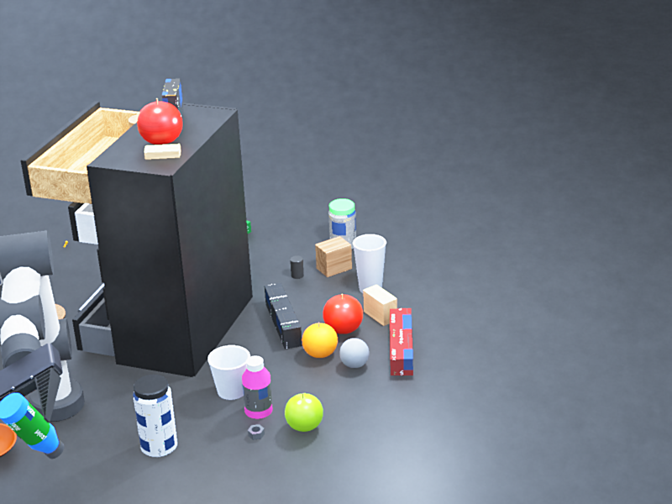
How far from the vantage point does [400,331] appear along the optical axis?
7.886 feet

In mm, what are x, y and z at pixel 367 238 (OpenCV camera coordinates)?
(67, -28, 2595)

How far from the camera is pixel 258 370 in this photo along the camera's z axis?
2202 mm

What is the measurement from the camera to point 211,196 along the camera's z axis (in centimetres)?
232.5

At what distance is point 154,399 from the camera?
2088 millimetres

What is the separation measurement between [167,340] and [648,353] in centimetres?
93.5

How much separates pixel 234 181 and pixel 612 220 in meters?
0.951

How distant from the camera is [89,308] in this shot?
8.009 feet

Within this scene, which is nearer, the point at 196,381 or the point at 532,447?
the point at 532,447

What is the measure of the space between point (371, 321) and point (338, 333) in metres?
0.091

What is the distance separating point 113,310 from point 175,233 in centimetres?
24.3

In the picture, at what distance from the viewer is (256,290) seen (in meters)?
2.634

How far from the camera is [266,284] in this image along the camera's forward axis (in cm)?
265.4

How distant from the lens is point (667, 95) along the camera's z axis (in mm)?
3485

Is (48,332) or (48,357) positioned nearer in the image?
(48,357)

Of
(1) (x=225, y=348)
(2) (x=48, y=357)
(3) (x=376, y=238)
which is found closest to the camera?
(2) (x=48, y=357)

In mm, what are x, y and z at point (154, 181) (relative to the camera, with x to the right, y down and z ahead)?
(-323, -125, 2161)
